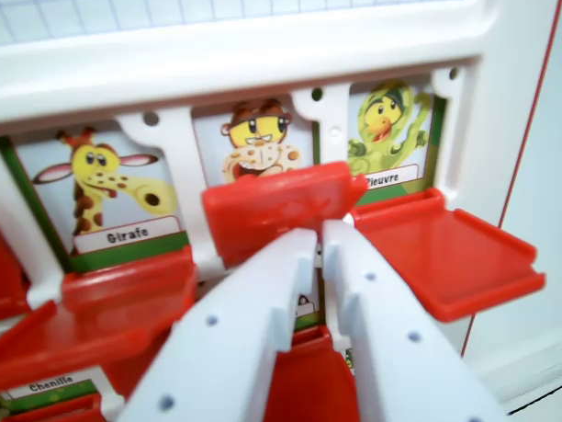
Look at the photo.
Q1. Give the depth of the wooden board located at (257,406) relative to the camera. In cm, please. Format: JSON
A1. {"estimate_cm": null}

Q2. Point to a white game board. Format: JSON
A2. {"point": [264, 54]}

